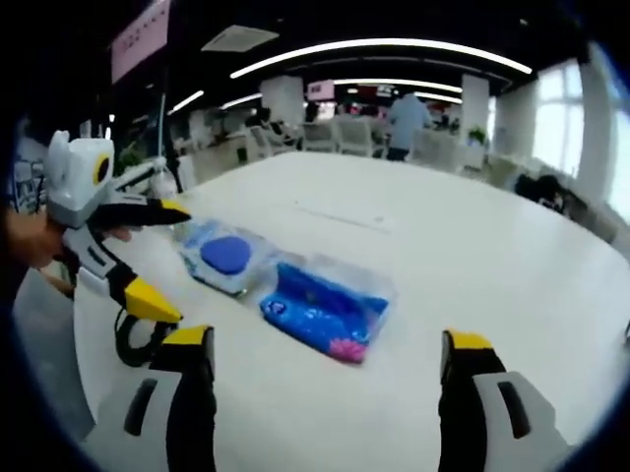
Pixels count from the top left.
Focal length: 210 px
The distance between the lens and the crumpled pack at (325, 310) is 21.8 centimetres.
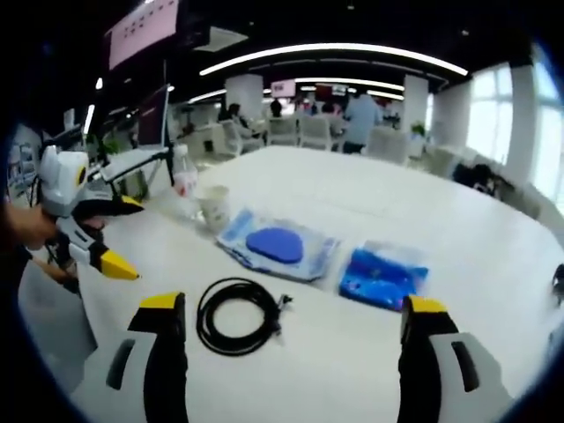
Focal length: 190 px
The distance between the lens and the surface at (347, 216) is 43.0 centimetres.
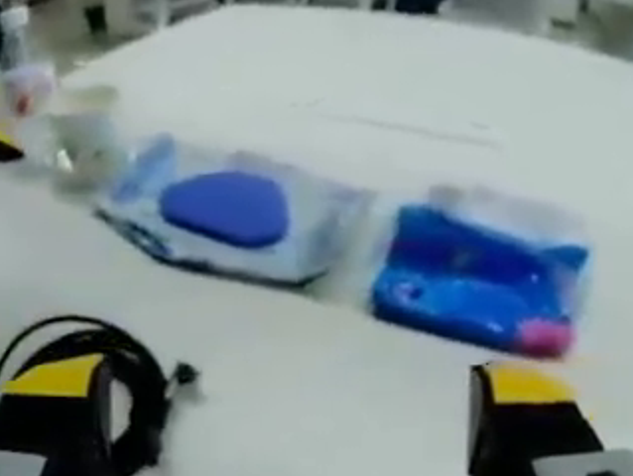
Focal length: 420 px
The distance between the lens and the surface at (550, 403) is 8.5 centimetres.
